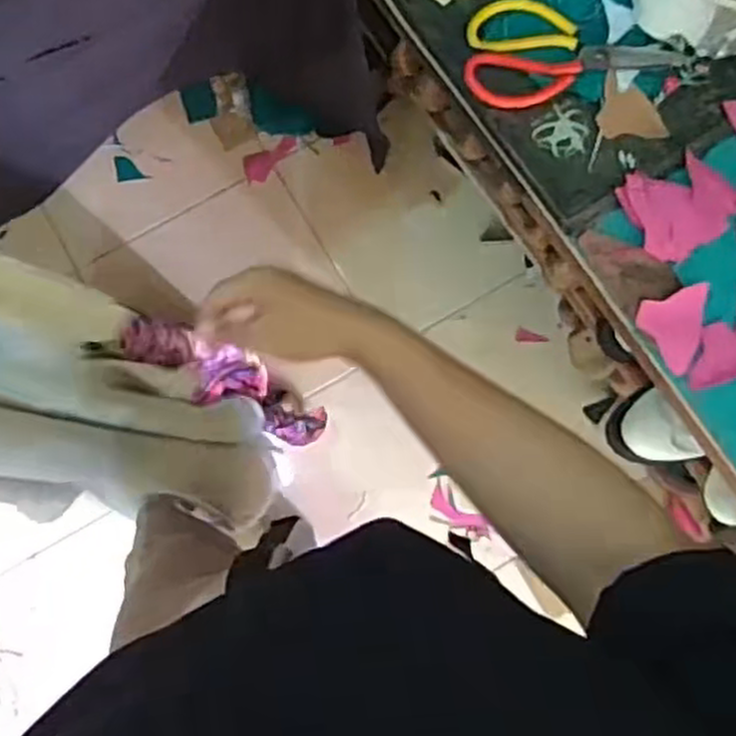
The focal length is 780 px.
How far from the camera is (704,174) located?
0.796 m

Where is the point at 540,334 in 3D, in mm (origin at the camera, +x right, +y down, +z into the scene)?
(290, -65, 1400)

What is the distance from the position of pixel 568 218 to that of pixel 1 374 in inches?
21.69

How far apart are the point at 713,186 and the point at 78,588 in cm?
113.7

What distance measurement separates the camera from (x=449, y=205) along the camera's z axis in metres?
1.387

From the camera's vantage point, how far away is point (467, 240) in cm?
139.7

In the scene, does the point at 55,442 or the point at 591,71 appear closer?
the point at 55,442

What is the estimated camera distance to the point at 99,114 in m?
1.123

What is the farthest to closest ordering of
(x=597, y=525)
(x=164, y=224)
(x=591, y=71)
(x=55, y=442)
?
(x=164, y=224), (x=591, y=71), (x=55, y=442), (x=597, y=525)

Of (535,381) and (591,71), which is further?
(535,381)

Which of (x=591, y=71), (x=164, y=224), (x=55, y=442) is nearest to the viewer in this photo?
(x=55, y=442)

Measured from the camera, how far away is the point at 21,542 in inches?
51.86

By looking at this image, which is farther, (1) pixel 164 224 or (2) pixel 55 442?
(1) pixel 164 224

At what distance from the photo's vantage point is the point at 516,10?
0.786 meters

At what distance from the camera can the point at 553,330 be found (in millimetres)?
1385

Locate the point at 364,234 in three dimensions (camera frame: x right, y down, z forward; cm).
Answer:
(-1.5, -24.5, 139.4)

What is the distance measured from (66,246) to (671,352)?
1.000 meters

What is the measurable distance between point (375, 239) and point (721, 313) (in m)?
0.716

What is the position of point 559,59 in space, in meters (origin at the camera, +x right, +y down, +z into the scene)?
(0.183, -0.306, 0.773)

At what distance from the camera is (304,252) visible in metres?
1.364

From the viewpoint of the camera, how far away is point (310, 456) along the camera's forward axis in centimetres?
129.1

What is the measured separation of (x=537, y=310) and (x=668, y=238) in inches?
24.11

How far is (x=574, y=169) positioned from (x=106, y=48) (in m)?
0.566
